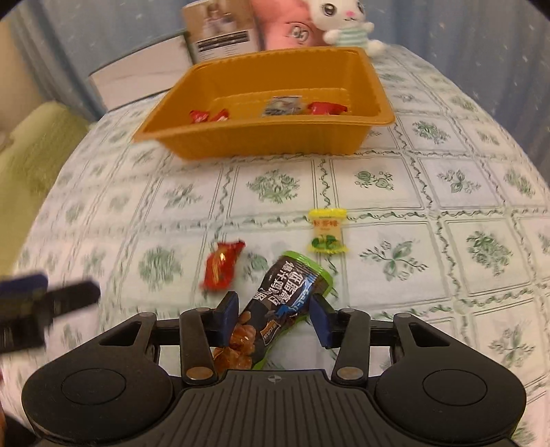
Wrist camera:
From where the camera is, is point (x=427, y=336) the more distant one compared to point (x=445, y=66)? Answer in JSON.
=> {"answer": false}
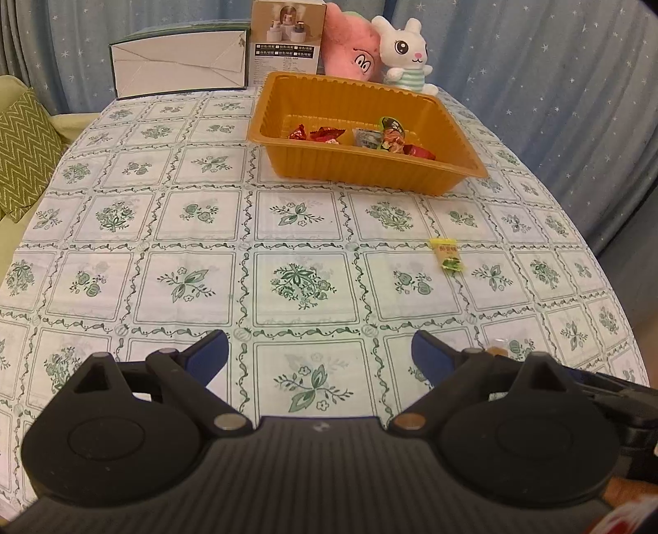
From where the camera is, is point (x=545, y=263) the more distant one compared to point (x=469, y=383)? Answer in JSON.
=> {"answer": true}
